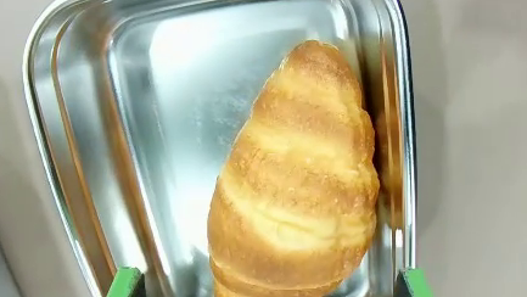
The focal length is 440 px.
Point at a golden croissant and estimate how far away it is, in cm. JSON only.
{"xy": [296, 186], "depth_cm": 15.4}
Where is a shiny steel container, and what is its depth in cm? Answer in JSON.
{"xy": [87, 146], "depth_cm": 16.5}
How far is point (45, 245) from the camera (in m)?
0.226
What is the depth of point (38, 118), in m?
0.139
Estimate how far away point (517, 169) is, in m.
0.194
